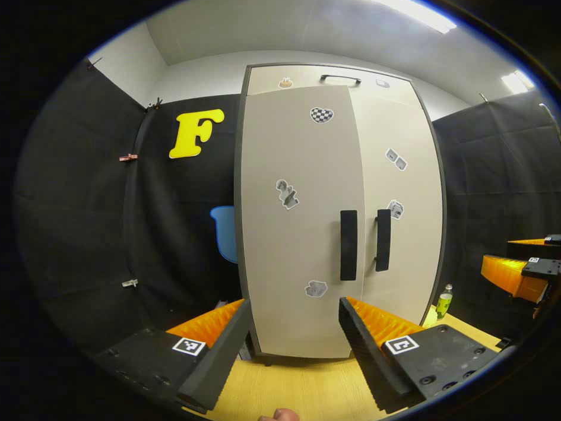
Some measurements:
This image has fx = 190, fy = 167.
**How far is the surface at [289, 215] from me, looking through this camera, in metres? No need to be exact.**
0.38 m.

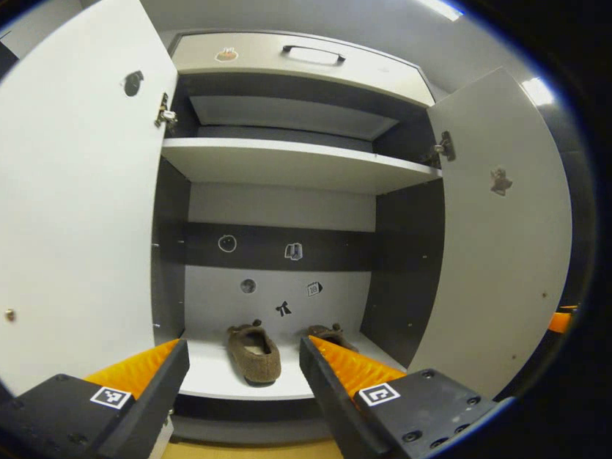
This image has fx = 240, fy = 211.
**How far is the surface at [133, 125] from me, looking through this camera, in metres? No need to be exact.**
0.17 m.

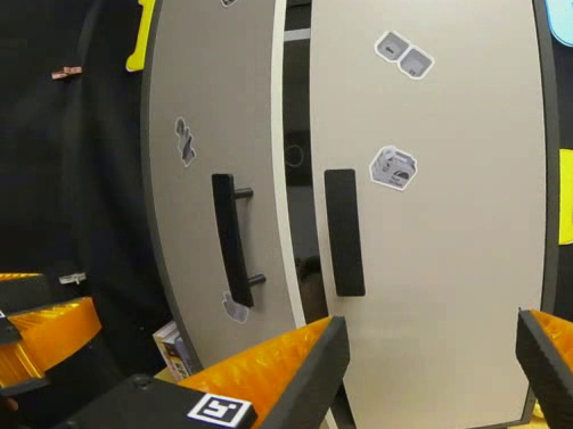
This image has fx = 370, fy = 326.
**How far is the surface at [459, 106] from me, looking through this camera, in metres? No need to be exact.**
0.33 m.

